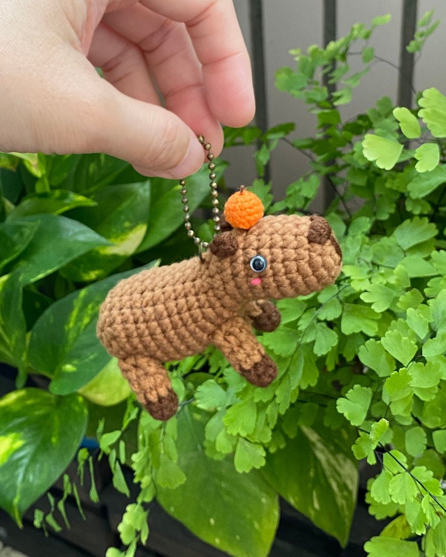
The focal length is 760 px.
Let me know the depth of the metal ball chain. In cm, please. 25.3
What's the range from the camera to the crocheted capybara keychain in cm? 24.3
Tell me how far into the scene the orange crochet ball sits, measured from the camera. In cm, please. 23.3
